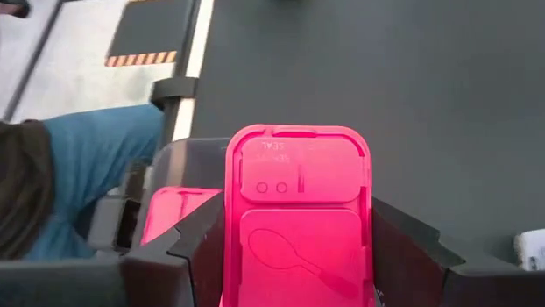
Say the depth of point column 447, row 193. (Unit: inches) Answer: I'd estimate 9 in.
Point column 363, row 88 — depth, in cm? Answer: Its depth is about 28 cm.
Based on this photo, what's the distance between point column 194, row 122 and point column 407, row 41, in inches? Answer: Straight line: 9 in.
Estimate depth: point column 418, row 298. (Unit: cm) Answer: The camera is 7 cm from point column 418, row 298.
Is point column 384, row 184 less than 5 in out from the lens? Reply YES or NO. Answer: NO
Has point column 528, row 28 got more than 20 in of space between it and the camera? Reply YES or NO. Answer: NO
